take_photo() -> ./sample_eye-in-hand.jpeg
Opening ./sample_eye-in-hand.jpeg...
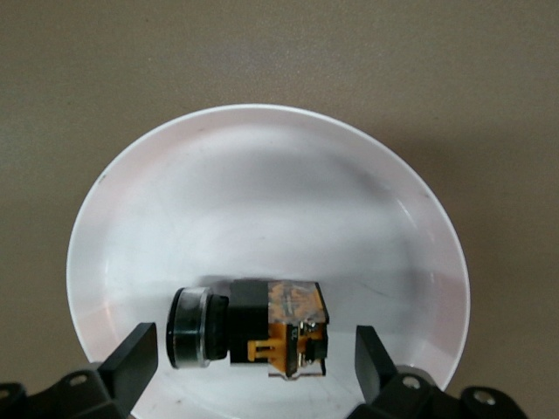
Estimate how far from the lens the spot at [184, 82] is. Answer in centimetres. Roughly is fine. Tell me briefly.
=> 15 cm or so.
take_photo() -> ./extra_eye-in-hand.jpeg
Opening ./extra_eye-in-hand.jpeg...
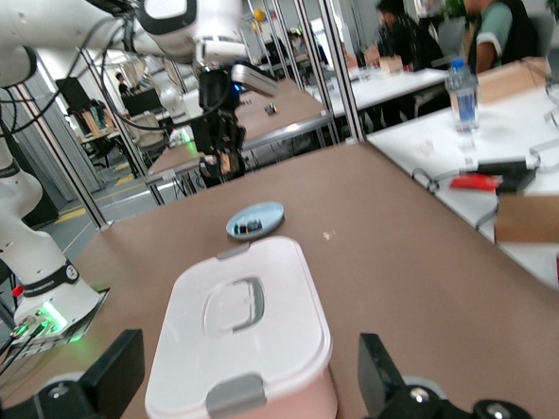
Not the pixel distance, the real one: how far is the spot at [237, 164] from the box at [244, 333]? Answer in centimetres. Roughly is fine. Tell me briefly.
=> The distance is about 33 cm.
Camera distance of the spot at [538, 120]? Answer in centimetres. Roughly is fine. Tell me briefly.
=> 111 cm.
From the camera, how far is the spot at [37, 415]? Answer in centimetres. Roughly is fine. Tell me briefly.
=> Maybe 10 cm.
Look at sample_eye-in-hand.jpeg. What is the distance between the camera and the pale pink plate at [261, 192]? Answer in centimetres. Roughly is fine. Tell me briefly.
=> 16 cm, roughly.
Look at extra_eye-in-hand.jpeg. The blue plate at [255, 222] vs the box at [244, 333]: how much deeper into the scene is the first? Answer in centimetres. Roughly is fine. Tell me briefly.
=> The blue plate at [255, 222] sits 64 cm further back.
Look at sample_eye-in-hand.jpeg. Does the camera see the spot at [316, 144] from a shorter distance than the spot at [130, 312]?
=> yes
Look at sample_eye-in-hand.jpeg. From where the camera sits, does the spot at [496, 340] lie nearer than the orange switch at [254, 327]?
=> no
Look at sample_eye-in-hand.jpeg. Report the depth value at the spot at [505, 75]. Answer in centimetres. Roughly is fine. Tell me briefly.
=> 14 cm, roughly.
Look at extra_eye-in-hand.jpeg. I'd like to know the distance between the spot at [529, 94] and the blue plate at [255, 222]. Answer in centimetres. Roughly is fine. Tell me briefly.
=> I get 111 cm.
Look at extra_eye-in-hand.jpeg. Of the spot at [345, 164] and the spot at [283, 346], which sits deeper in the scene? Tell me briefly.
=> That's the spot at [345, 164].
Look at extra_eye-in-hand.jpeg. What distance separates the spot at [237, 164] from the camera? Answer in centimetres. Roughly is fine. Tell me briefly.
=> Somewhere near 69 cm.
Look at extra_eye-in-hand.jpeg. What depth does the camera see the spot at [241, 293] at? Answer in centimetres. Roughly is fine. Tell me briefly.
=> It's roughly 54 cm from the lens.
